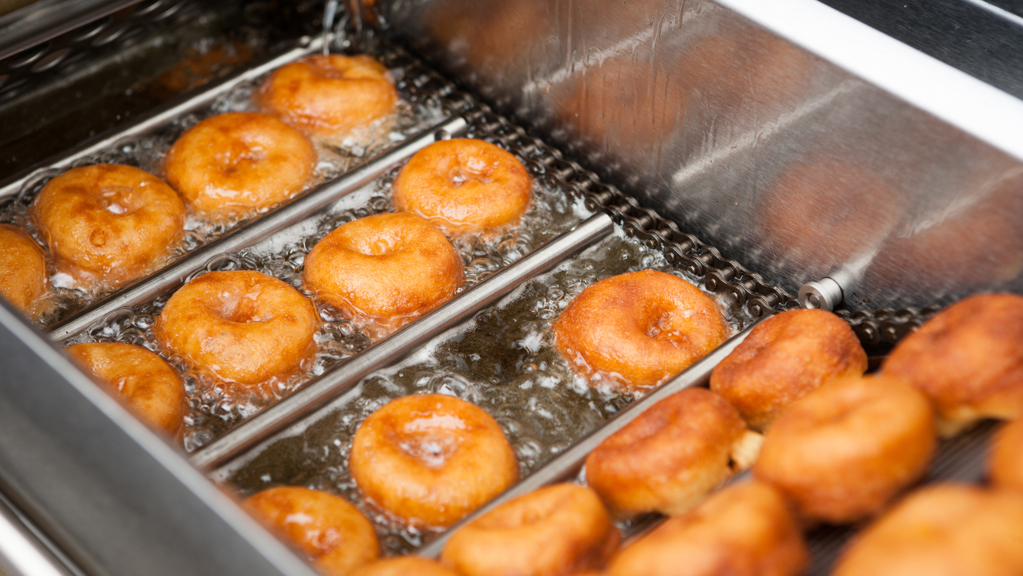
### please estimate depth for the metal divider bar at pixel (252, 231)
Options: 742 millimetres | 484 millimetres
742 millimetres

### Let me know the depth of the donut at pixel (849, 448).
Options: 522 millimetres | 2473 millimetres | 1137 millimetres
522 millimetres

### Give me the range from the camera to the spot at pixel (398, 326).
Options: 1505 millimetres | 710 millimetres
710 millimetres

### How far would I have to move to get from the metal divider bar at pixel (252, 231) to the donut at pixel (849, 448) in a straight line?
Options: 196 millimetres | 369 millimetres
369 millimetres

